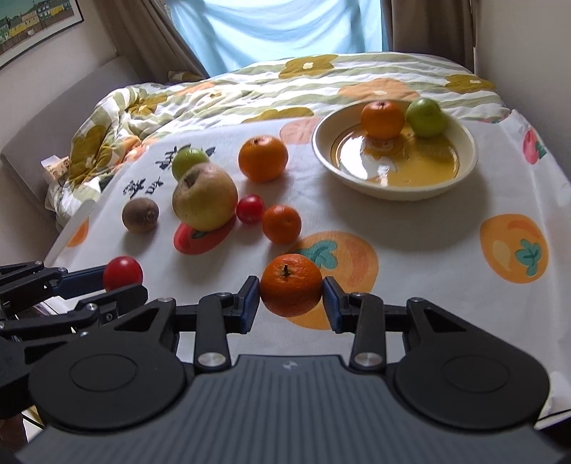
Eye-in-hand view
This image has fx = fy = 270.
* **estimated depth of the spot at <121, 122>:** 1.028 m
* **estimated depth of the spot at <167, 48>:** 1.382 m
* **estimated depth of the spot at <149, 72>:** 1.493 m
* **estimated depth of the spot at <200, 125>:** 0.968 m
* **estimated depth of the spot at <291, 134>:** 0.390 m
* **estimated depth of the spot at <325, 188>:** 0.295 m
